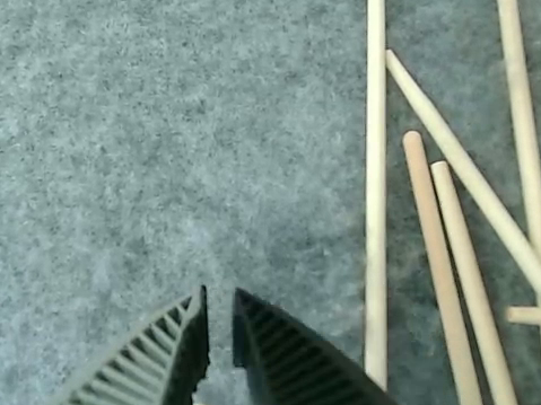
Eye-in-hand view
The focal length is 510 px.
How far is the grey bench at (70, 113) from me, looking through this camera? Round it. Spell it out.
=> Seventeen centimetres.
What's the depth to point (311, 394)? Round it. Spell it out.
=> Nine centimetres.
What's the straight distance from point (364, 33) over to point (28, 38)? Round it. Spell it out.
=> Twelve centimetres.
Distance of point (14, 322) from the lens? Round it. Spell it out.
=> Seventeen centimetres.
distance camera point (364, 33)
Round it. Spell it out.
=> Seventeen centimetres.
